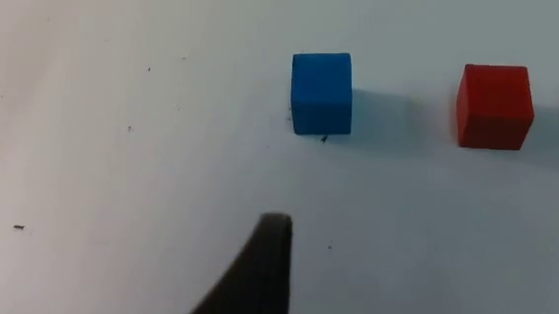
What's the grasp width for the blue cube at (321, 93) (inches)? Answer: About 1.9 in, judging by the image.
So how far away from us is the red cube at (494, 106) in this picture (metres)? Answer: It's 0.465 m away.
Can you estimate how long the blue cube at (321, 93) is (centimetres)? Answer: Estimated 6.8 cm.
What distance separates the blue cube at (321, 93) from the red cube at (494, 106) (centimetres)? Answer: Approximately 13.3 cm.
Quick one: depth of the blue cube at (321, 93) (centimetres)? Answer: I'd say 47.4 cm.
